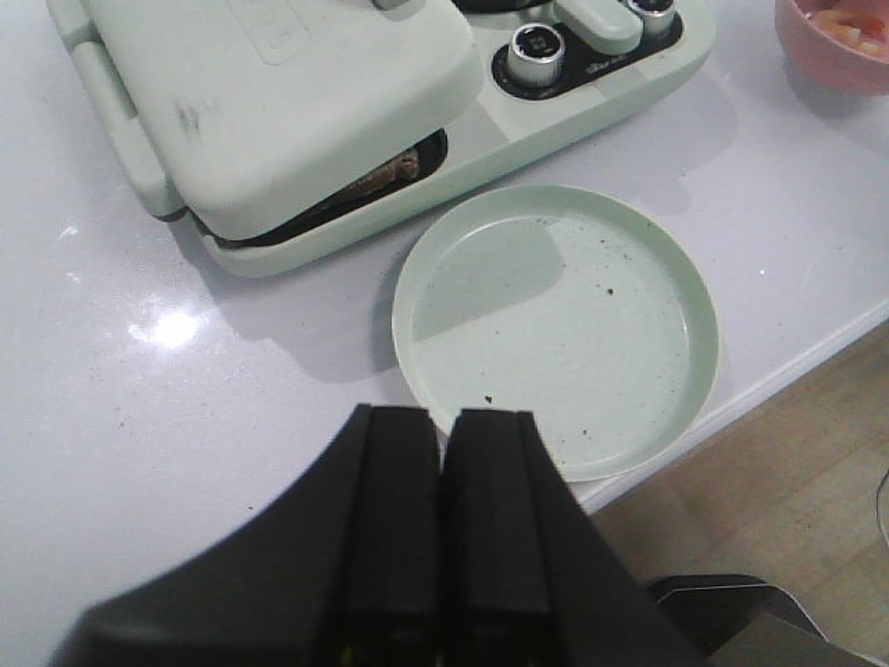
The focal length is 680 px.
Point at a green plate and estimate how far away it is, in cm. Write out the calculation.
Pixel: (556, 327)
Opposite edges: (403, 264), (712, 389)
Apparent span = sqrt((712 - 403)^2 + (389 - 264)^2) = 333 px
Real span ≈ 18.7 cm
Distance = focal length * real span / apparent span = 680 * 18.7 / 333 = 38.2 cm
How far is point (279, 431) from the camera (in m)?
0.37
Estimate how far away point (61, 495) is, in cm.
35.4
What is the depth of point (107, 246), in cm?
42.3
